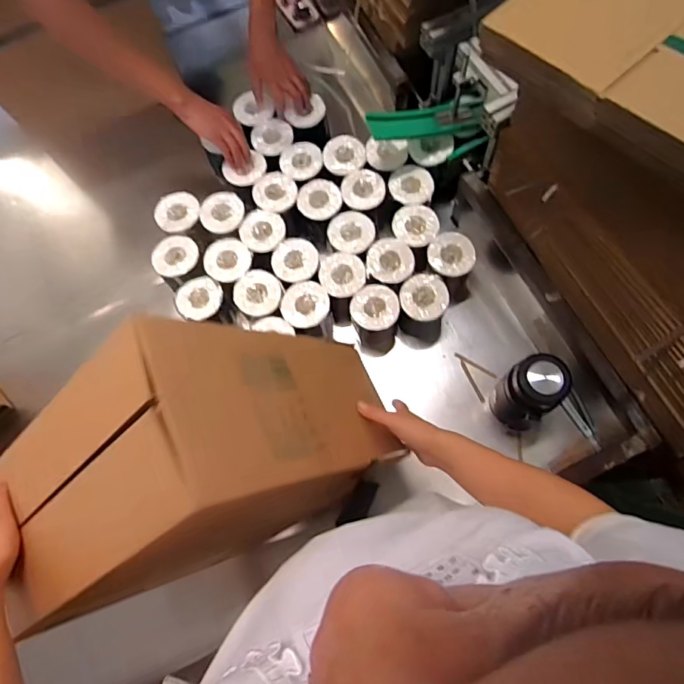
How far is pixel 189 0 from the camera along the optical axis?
1.282 m

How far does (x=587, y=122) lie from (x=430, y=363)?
563 millimetres

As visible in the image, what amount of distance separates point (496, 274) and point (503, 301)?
0.063m

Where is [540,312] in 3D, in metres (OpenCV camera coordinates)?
(0.383, -0.056, 0.948)

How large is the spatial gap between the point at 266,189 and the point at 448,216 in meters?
0.408

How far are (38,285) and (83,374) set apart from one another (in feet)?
2.304

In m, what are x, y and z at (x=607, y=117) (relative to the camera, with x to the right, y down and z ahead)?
(0.352, -0.298, 0.652)

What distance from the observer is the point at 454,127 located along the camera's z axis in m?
0.989

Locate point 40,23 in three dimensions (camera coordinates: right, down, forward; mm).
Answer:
(-536, -567, 872)

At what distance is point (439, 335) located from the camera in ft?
3.359

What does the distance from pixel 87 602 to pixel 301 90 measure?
99.3 centimetres

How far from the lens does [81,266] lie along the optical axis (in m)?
1.214

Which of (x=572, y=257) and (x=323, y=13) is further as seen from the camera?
(x=323, y=13)

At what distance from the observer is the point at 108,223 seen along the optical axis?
3.963 ft

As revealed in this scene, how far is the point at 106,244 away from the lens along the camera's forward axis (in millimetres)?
1212

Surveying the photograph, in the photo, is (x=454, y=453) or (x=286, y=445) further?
(x=454, y=453)

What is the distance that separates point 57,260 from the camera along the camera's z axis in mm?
1209

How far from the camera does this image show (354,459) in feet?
2.080

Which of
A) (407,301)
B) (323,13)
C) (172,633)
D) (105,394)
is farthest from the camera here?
(323,13)

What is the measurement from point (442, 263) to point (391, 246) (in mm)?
108

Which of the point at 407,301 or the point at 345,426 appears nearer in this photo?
the point at 345,426

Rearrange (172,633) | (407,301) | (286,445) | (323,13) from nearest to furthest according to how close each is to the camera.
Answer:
(286,445) → (172,633) → (407,301) → (323,13)

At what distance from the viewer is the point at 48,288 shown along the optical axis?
1220mm
